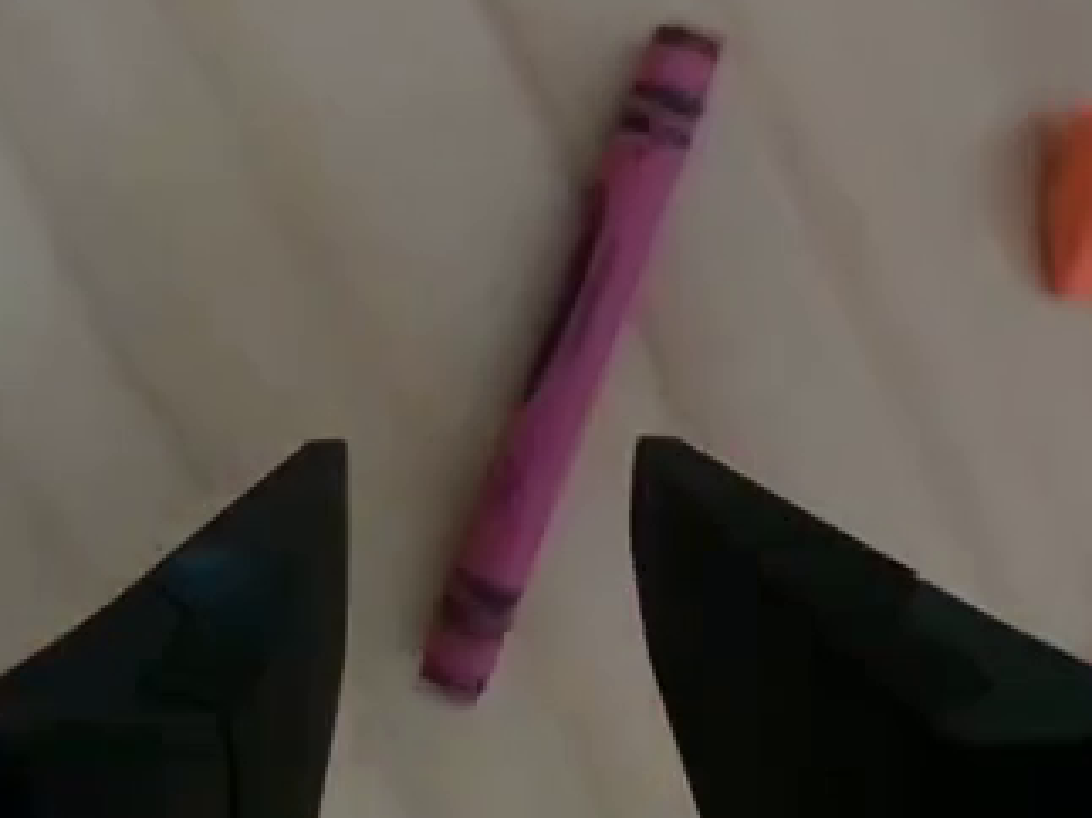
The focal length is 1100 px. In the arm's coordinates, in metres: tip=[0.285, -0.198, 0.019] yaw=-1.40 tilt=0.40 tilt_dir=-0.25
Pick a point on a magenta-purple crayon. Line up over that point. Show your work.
Magenta-purple crayon: pixel (576, 403)
Where the gripper would land: (446, 455)
Gap right in the image ≈ 0.014 m
Gap up in the image ≈ 0.006 m
Image right, in the arm's axes = (cos(yaw), sin(yaw)) = (cos(-1.40), sin(-1.40)) = (0.170, -0.985)
Image up, in the arm's axes = (-sin(yaw), cos(yaw)) = (0.985, 0.170)
Move = gap right × image right + gap up × image up = 0.014 × (0.170, -0.985) + 0.006 × (0.985, 0.170) = (0.008, -0.013) m
Goal = tip + move = (0.285, -0.198) + (0.008, -0.013) = (0.293, -0.211) m
Length of the move = √(0.008² + (-0.013)²) = 0.015 m
Lined up to begin with (within 0.02 m)? 0.015 < 0.02, so yes
